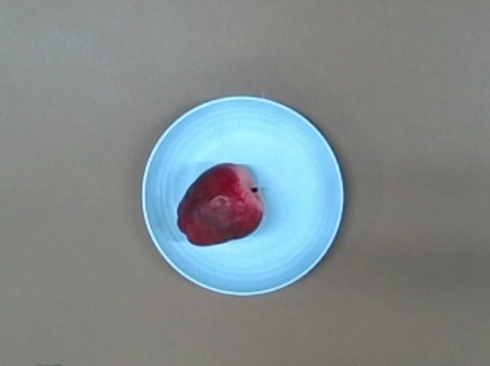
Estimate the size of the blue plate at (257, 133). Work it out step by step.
Physical size ≈ 19.8 cm
Edges: (143, 196), (343, 196)
Apparent size = 343 - 143 = 200 px
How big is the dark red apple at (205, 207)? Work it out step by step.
Physical size ≈ 8.0 cm
Edges: (177, 215), (259, 193)
Apparent size = √((259 - 177)² + (215 - 193)²) = 85 px
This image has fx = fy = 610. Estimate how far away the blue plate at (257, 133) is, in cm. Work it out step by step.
Depth = focal length · physical size / apparent size = 610 · 19.8 / 200 = 60.4 cm
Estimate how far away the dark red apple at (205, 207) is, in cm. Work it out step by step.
Depth = focal length · physical size / apparent size = 610 · 8.0 / 85 = 57.4 cm
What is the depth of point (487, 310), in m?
0.639
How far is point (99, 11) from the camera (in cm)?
60.1
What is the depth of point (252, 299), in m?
0.638
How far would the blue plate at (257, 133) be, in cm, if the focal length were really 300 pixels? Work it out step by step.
Depth = focal length · physical size / apparent size = 300 · 19.8 / 200 = 29.7 cm
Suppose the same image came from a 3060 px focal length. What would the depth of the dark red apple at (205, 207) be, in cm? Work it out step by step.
Depth = focal length · physical size / apparent size = 3060 · 8.0 / 85 = 288.0 cm
